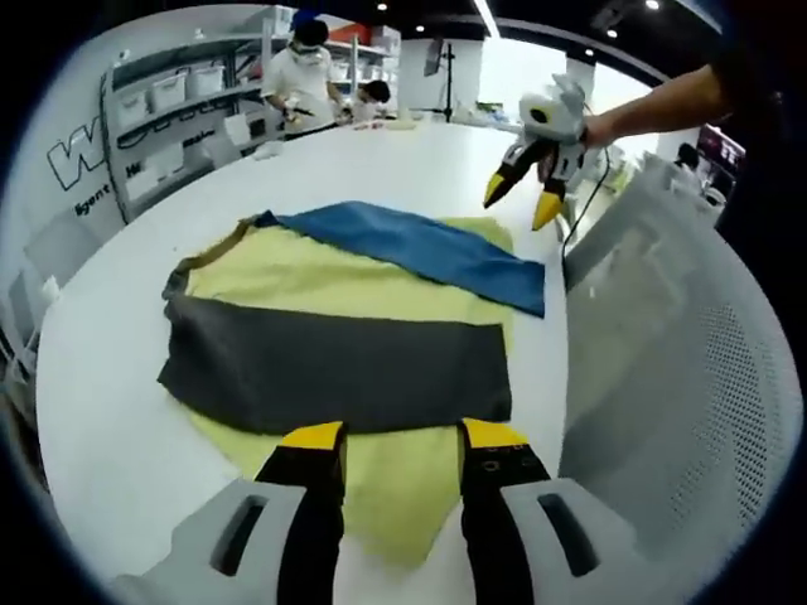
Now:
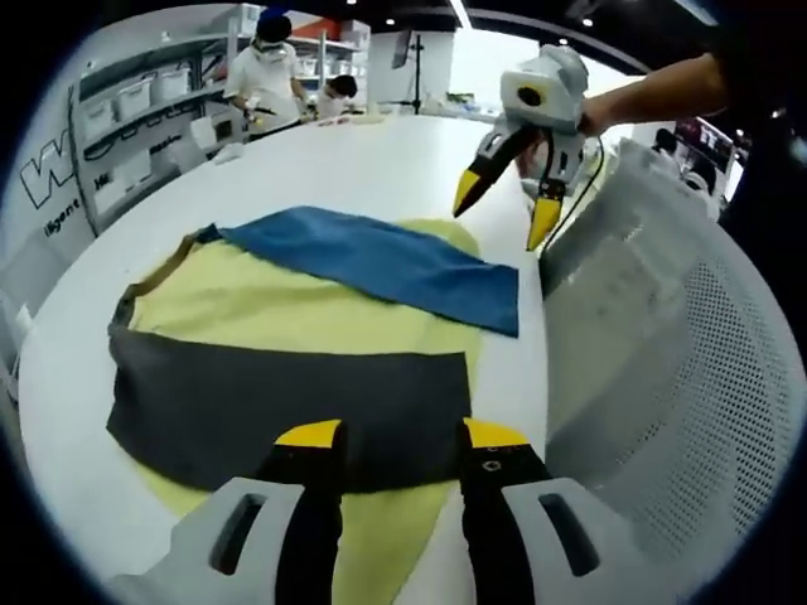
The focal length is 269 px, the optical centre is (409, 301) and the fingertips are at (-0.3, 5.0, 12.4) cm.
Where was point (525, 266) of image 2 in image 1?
[550, 262]
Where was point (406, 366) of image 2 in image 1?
[455, 332]
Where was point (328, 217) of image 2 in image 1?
[381, 212]
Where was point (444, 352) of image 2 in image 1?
[486, 323]
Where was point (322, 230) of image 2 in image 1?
[377, 221]
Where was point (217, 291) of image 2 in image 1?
[281, 267]
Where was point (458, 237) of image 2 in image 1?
[495, 236]
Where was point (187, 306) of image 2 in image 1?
[249, 278]
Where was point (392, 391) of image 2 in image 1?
[445, 349]
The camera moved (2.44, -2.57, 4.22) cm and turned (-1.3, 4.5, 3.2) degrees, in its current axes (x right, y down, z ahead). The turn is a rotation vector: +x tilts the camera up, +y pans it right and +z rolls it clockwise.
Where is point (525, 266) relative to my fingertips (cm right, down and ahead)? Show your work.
Same point in image 1: (550, 262)
Lens distortion: too large to triangulate
Depth by eye: about 27.6 cm
Right of the camera: about 12.9 cm
Down from the camera: about -3.9 cm
Offset = (right, down, depth) - fingertips = (12.9, -3.9, 27.6) - (-0.3, 5.0, 12.4) = (13.2, -8.9, 15.2) cm
Between the fingers? no
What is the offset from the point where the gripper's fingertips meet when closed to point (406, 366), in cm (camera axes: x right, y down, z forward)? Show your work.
Same point in image 1: (455, 332)
Lens distortion: small
With the camera's turn undone = (455, 332) rotated by (1.3, -4.5, -3.2) degrees = (435, 324)
Disparity in y = 324 - 366 = -42 px
Pixels from centre = 324 - 301 = 23 px
Depth = (focal length * move down - pixels from centre * move ahead) / disparity = (269 * (-2.57) - 23 * 4.22) / (-42) = (-691.33 - 97.06) / (-42) = -788.39 / (-42) = 18.8 cm
Right of the camera = (x - centre x) * depth / focal length = (406 - 409) * 18.8 / 269 = -0.2 cm
Down from the camera = (y - centre y) * depth / focal length = (366 - 301) * 18.8 / 269 = 4.5 cm
Offset = (right, down, depth) - fingertips = (-0.2, 4.5, 18.8) - (-0.3, 5.0, 12.4) = (0.1, -0.5, 6.4) cm
Between the fingers? no
